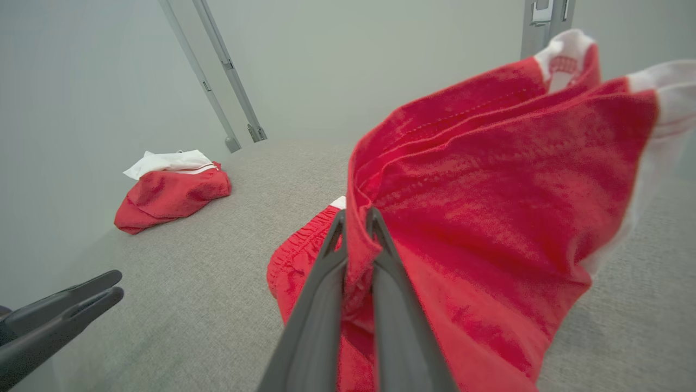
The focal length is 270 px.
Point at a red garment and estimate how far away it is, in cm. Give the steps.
Pixel: (167, 195)
Edge pixels: (116, 211), (226, 174)
Apparent size = sqrt((226 - 116)^2 + (211 - 174)^2) = 116 px
Actual size: about 17.2 cm
Distance = focal length * actual size / apparent size = 270 * 17.2 / 116 = 40.0 cm
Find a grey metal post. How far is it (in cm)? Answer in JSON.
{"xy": [257, 132], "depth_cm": 115.1}
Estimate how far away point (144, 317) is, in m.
0.271
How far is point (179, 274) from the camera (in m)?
0.304
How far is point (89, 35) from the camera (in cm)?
69.6
